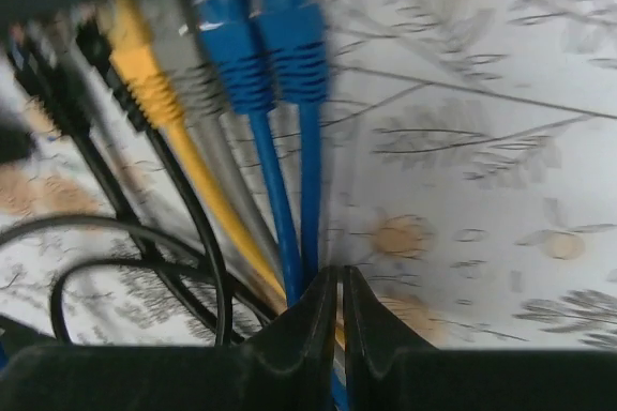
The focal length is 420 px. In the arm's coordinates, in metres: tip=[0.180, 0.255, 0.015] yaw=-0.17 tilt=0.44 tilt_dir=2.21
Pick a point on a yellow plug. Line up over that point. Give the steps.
Yellow plug: at (126, 30)
Going straight down, the gripper lands at: (342, 270)
Gap right in the picture ≈ -0.053 m
Gap up in the picture ≈ 0.080 m
Picture right, in the arm's axes = (cos(yaw), sin(yaw)) = (cos(-0.17), sin(-0.17)) = (0.986, -0.169)
Picture up, in the arm's axes = (-sin(yaw), cos(yaw)) = (0.169, 0.986)
Move = gap right × picture right + gap up × picture up = -0.053 × (0.986, -0.169) + 0.080 × (0.169, 0.986) = (-0.039, 0.088) m
Target = tip + move = (0.180, 0.255) + (-0.039, 0.088) = (0.141, 0.343) m
Distance to move = √((-0.039)² + 0.088²) = 0.096 m
Lined up to begin with (within 0.02 m)? 0.096 ≥ 0.02, so no
